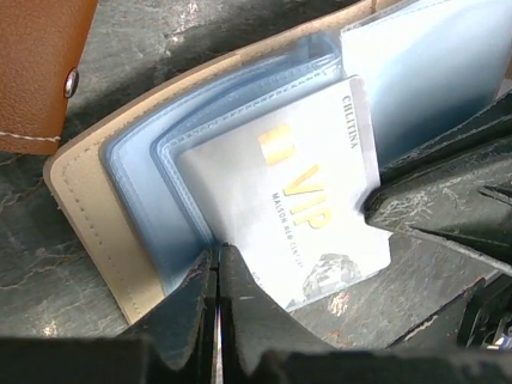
- L/R of the white credit card near (279, 186) w.r.t. gripper: Right
- tool tip to the white credit card near (279, 186) along axis: 11 mm
